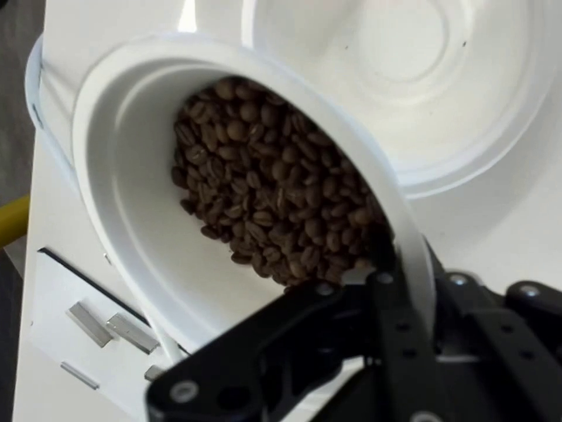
The spot at [188, 262] lies at roughly 21.0 cm from the camera.
Comparing the spot at [235, 38] with the spot at [326, 275], the nearer to the camera is the spot at [326, 275].
The direct distance between the spot at [326, 275] and the spot at [188, 262] works out to 6.8 cm.
The camera depth at the spot at [250, 233] is 19.4 cm.
The distance of the spot at [250, 233] from the spot at [235, 38] is about 16.0 cm.
